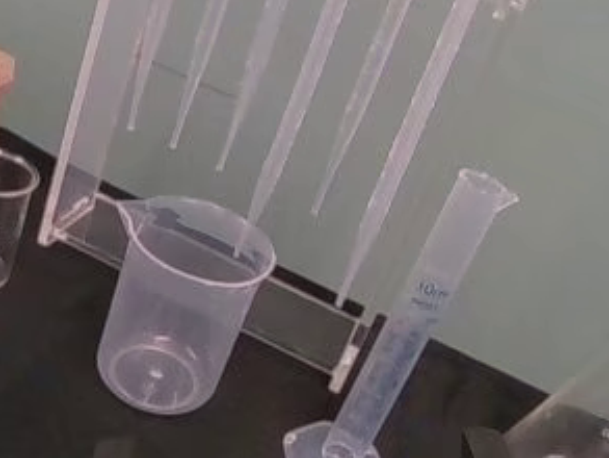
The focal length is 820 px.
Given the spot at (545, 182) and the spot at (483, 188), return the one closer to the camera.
the spot at (483, 188)
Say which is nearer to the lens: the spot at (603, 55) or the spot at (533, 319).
the spot at (603, 55)
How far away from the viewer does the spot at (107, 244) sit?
roughly 0.39 m
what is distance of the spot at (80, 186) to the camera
roughly 0.38 m
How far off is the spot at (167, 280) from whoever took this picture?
roughly 0.28 m
